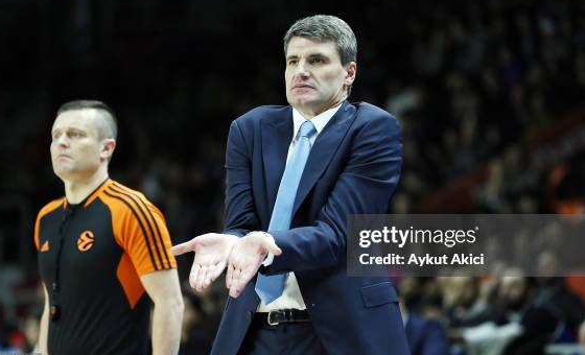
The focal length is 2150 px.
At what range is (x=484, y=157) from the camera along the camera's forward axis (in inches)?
1219

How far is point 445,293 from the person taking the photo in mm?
22063

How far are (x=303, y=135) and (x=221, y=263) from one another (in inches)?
42.5

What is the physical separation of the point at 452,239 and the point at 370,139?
25.4 inches

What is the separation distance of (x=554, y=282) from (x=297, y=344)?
12.4 metres

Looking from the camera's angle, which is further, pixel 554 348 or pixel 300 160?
pixel 554 348

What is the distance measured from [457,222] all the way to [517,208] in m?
19.3

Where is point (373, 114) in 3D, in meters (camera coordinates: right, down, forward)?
(0.27, -0.21, 7.25)

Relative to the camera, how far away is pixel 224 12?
4919 cm

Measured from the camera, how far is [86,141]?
31.1 feet

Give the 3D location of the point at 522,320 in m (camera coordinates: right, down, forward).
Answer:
(1.92, 1.19, 17.99)

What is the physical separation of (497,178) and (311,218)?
22268mm

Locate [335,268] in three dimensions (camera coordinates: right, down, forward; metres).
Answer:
(0.14, 0.29, 6.89)

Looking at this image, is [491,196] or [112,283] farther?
[491,196]

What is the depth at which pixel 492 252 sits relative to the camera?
8032mm

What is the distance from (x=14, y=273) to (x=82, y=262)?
25.9m

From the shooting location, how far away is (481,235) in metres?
7.70

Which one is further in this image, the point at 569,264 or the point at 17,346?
the point at 17,346

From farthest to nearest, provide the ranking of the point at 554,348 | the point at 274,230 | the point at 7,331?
the point at 7,331 > the point at 554,348 > the point at 274,230

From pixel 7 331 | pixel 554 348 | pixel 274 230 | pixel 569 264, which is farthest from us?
pixel 7 331

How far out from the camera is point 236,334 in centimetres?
696

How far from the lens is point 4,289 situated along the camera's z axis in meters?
34.2

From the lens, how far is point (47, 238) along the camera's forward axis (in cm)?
944
